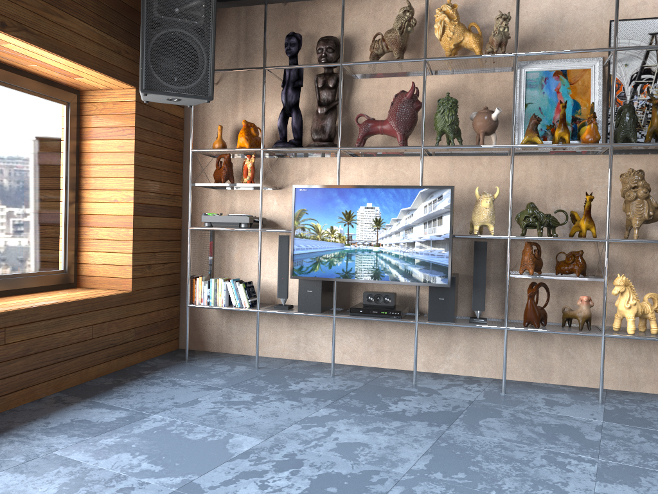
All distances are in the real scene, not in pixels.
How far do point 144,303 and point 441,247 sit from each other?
2.18 m

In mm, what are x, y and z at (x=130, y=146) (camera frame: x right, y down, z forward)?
(-1396, -698, 3999)

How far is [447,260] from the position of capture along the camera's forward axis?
141 inches

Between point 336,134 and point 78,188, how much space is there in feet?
6.24

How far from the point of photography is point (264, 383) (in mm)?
3692

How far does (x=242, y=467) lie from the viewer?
238 centimetres

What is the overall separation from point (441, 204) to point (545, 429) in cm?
142

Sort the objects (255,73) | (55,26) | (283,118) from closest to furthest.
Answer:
1. (55,26)
2. (283,118)
3. (255,73)

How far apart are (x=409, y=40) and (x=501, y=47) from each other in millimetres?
728

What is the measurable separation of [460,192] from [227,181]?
1809 millimetres

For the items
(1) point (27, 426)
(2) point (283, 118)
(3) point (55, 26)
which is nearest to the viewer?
(1) point (27, 426)

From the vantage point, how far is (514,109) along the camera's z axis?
356 centimetres

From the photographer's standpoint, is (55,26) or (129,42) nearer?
(55,26)

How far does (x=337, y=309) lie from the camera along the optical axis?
4180 mm

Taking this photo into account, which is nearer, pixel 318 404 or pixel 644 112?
pixel 318 404

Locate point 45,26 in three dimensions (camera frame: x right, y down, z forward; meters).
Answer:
(-1.58, -1.22, 3.17)

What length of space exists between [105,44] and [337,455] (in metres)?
2.89

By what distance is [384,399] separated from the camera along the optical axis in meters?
3.41

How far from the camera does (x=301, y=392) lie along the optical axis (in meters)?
3.50

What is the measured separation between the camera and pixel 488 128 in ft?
11.9

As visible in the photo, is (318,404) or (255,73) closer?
(318,404)

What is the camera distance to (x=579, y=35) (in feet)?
12.4

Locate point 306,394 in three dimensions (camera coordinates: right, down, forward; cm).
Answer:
(-14, 90, 346)
